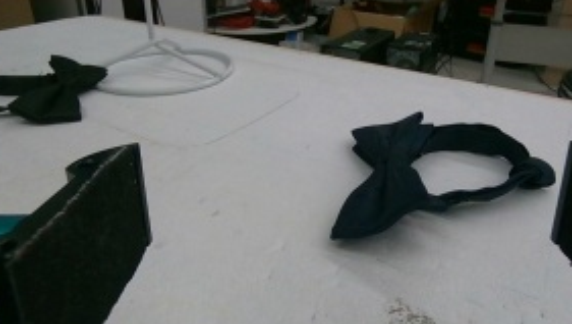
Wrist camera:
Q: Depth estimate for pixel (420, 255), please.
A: approx. 7.7 in
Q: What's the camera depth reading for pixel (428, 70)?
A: approx. 71.6 in
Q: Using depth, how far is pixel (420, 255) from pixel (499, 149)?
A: approx. 4.5 in
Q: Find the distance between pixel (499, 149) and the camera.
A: approx. 10.6 in
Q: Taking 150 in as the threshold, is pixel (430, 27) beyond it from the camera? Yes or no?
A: no
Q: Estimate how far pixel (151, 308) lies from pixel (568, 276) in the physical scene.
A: approx. 6.8 in
